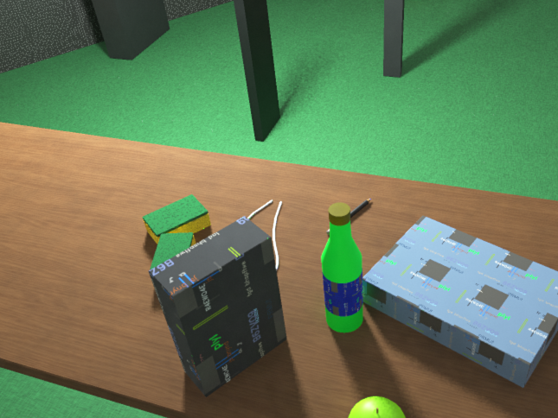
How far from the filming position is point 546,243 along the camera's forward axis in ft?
3.34

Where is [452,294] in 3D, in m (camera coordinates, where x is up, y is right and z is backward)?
(-0.132, 0.267, -0.879)

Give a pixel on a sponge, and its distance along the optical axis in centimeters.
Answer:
[177,218], 112.1 centimeters

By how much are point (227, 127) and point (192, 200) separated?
5.522 ft

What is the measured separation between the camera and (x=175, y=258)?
0.76 m

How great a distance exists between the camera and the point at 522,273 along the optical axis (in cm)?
89.7

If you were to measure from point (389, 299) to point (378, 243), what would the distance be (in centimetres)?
17.6

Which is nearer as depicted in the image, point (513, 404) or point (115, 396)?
point (513, 404)

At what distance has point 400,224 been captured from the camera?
109.7cm

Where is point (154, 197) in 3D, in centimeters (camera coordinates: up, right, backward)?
(2.4, -26.4, -124.3)

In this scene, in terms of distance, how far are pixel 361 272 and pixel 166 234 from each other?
0.41 meters

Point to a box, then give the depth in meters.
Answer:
[222, 303], 0.776 meters

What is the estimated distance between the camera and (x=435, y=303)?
0.87m

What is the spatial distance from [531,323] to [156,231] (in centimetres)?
66.7

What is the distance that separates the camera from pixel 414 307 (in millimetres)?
871

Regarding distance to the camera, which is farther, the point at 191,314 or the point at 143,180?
the point at 143,180

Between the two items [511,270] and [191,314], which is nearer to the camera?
[191,314]

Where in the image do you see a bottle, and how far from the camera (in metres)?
[342,273], 0.828 metres

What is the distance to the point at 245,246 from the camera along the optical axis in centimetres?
76.7

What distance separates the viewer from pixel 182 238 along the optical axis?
42.18 inches
